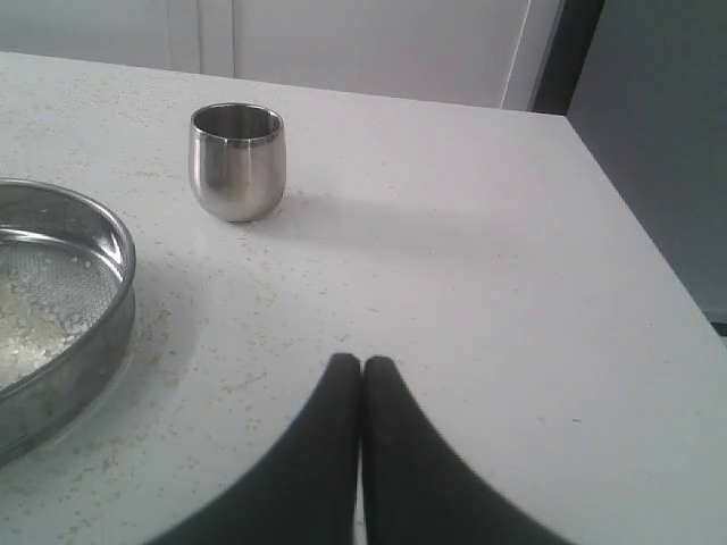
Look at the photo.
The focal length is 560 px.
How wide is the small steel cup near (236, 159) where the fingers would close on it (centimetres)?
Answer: Probably around 7.2 cm.
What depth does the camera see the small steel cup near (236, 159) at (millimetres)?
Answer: 410 mm or so.
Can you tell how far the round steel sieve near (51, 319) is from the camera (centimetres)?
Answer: The camera is 34.4 cm from the round steel sieve near (51, 319).
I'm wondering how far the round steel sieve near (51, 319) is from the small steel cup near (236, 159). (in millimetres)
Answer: They're about 160 mm apart.
